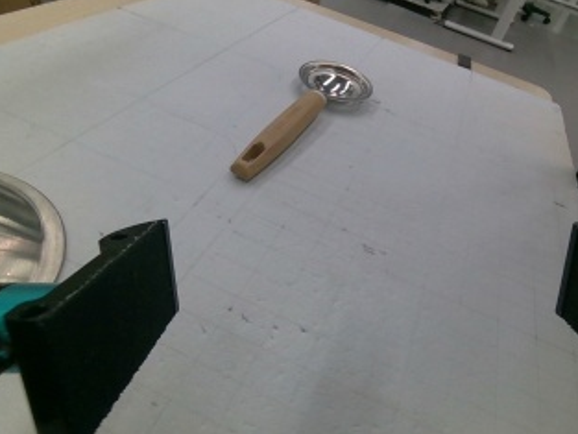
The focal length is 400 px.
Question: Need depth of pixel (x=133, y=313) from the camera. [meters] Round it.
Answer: It's 0.08 m away.

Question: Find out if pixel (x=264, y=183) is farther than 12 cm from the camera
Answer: yes

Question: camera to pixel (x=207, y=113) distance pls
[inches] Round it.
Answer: Somewhere near 13 in.

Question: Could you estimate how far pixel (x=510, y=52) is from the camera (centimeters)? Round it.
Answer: Around 236 cm.

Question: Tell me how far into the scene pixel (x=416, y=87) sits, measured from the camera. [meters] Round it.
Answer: I'd estimate 0.44 m.

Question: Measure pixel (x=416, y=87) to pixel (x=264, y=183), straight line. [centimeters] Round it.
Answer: The distance is about 26 cm.

